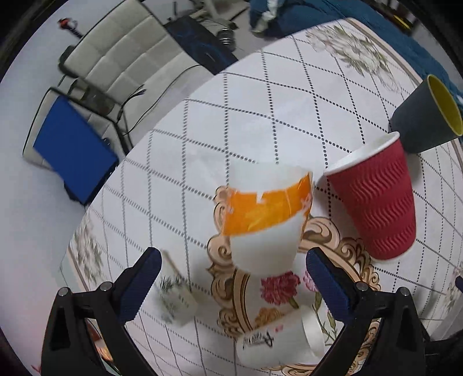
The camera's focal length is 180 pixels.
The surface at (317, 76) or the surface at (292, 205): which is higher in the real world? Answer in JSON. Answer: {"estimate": "surface at (292, 205)"}
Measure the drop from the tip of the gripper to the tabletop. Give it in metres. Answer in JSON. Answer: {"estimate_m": 0.065}
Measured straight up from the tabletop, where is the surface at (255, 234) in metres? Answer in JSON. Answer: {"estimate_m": 0.066}
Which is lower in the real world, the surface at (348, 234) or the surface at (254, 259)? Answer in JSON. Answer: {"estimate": "surface at (348, 234)"}
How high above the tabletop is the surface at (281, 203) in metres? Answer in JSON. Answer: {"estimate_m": 0.071}
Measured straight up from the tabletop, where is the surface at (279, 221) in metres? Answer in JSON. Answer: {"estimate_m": 0.068}
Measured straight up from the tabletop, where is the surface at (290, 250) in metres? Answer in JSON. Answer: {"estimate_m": 0.055}
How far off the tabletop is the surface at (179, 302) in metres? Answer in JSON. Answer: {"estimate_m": 0.042}
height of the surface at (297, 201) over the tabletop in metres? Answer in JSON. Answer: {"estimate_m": 0.067}
